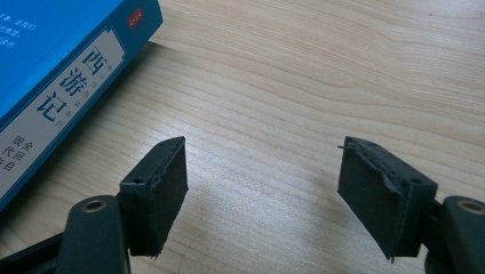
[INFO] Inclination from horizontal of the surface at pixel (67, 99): 88 deg
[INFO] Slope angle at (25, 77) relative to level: 4 deg
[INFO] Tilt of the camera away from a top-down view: 27 deg
